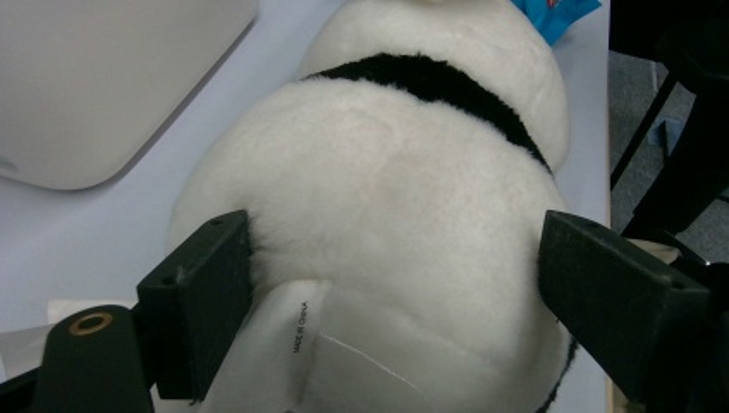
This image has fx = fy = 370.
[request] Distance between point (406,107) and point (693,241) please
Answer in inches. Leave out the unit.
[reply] 53.1
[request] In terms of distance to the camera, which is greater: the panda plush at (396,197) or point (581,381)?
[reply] point (581,381)
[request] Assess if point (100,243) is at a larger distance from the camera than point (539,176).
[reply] Yes.
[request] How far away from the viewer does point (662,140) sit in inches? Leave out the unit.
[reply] 51.1
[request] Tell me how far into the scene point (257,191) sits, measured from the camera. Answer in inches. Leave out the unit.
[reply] 4.0
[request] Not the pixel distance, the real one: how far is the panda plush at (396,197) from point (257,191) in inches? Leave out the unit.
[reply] 1.6
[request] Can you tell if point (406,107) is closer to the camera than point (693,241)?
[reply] Yes.
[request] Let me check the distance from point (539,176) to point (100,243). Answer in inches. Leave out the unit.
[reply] 9.0
